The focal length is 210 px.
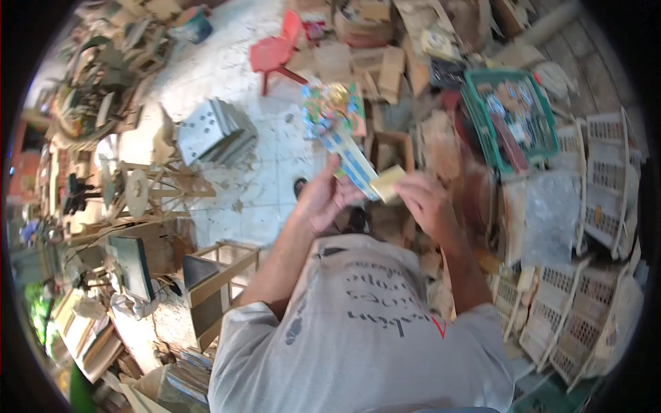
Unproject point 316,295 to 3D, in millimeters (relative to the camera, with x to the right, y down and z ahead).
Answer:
(-21, 119, 283)

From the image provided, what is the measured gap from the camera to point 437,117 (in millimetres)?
776

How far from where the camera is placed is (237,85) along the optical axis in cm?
130.9

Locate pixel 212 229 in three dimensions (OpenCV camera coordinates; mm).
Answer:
(-884, 133, 1384)

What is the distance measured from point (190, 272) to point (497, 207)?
126.7 centimetres

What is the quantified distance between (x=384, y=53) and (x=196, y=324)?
1633 millimetres

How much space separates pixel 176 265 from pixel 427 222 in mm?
1726

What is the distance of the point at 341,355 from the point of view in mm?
180

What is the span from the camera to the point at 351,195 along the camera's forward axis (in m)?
0.352

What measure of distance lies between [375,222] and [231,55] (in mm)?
1820

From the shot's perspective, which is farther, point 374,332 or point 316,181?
point 316,181

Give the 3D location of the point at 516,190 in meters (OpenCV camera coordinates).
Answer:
(0.438, -0.050, 0.359)

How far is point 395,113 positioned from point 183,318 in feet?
7.830

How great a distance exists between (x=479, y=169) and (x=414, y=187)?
1.289ft

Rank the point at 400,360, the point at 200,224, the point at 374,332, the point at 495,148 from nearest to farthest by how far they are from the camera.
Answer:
the point at 400,360, the point at 374,332, the point at 495,148, the point at 200,224

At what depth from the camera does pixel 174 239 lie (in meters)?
1.224

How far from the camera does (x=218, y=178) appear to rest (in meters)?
1.339

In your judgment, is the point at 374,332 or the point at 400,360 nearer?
the point at 400,360

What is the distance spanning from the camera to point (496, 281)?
0.576 m

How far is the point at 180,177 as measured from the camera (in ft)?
4.164

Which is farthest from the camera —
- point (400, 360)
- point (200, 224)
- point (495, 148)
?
point (200, 224)

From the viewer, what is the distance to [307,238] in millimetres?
335
